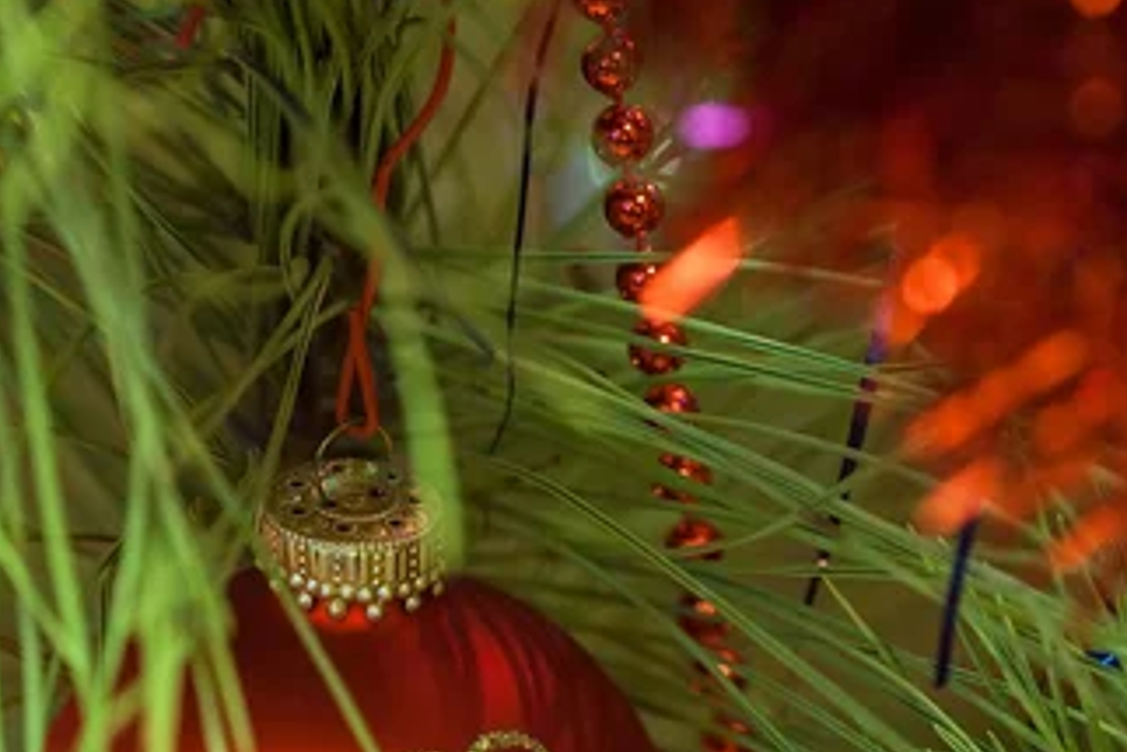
Prompt: Looking at the gold ornament cap, how wide is it, in mm?
Response: 19

Prompt: How far away does the gold ornament cap sit from the point where this was shot, in mm?
Response: 322

